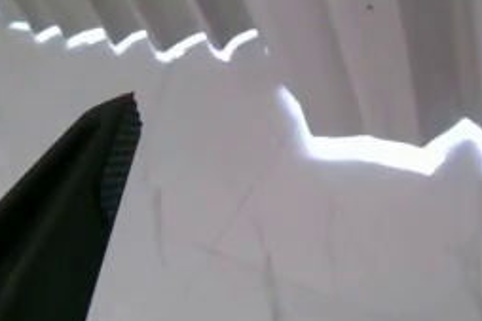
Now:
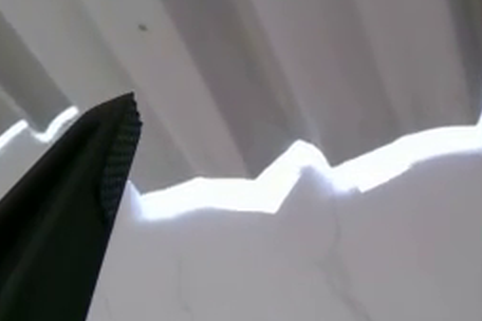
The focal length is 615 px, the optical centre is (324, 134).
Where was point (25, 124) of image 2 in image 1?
[205, 37]
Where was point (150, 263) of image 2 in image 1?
[308, 204]
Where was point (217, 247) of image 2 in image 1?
[368, 209]
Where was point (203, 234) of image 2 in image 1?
[358, 193]
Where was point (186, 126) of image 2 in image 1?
[366, 93]
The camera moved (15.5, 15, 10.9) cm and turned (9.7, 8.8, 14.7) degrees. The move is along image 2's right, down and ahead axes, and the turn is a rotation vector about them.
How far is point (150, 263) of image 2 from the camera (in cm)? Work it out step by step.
Match in image 1: (308, 204)
Lens distortion: small
With the camera's turn undone = (308, 204) rotated by (-9.7, -8.8, -14.7) degrees = (244, 328)
Parallax in x = 244 - 150 = 94 px
Pixels from centre = 244 - 324 = -80 px
Depth = (focal length * move right - pixels from centre * move ahead) / parallax = (615 * 15.5 - (-80) * 10.9) / 94 = (9532.5 - (-872)) / 94 = 10404.5 / 94 = 110.7 cm
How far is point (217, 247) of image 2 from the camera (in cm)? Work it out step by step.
Match in image 1: (368, 209)
Lens distortion: small
With the camera's turn undone = (368, 209) rotated by (-9.7, -8.8, -14.7) degrees = (306, 315)
Parallax in x = 306 - 217 = 89 px
Pixels from centre = 306 - 324 = -18 px
Depth = (focal length * move right - pixels from centre * move ahead) / parallax = (615 * 15.5 - (-18) * 10.9) / 89 = (9532.5 - (-196.2)) / 89 = 9728.7 / 89 = 109.3 cm
